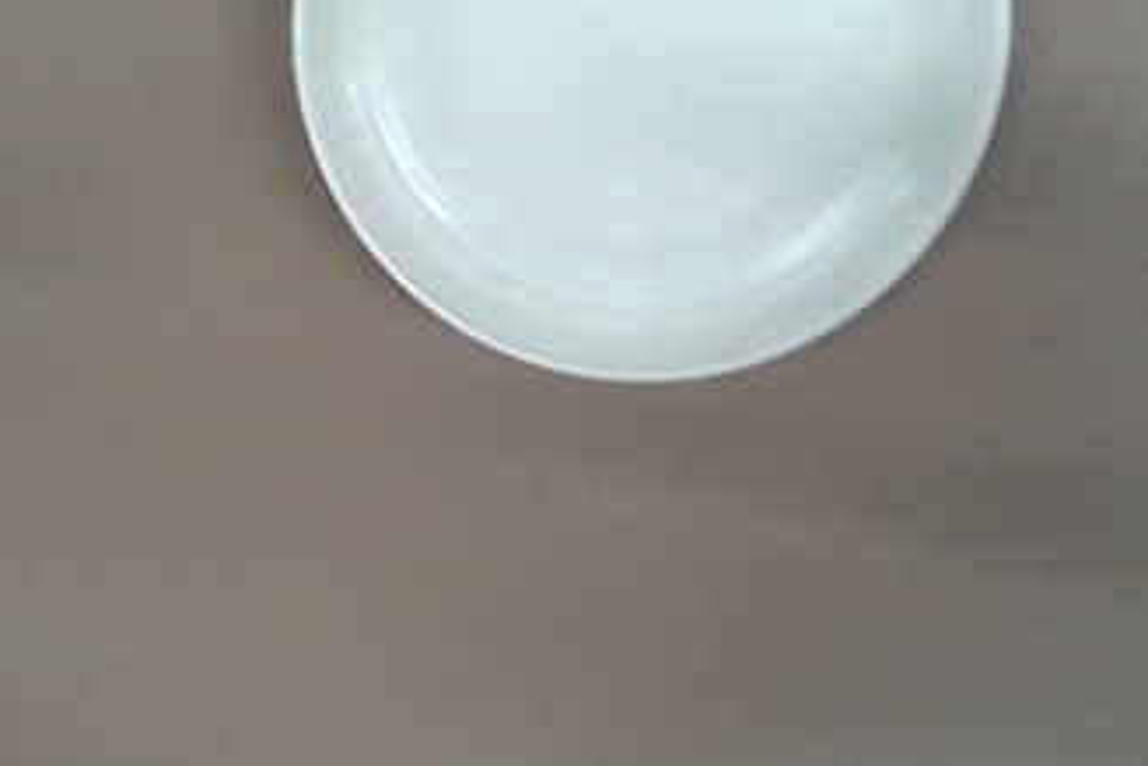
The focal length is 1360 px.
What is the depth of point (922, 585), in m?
0.476
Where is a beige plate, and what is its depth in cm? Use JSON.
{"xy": [652, 313], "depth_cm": 42.2}
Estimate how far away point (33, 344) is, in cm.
44.6
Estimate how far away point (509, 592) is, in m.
0.482
